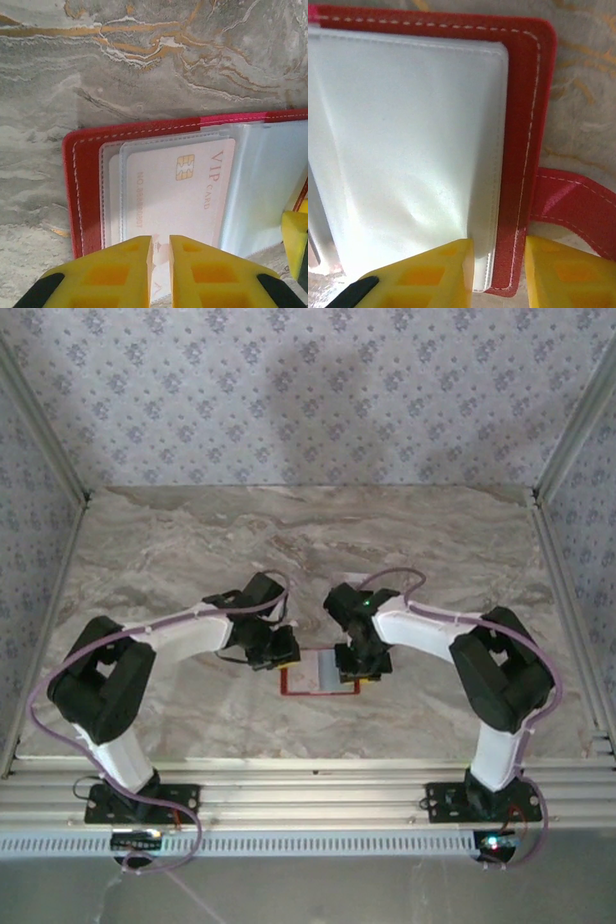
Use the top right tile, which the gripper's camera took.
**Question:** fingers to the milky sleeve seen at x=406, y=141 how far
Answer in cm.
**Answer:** ~5.2 cm

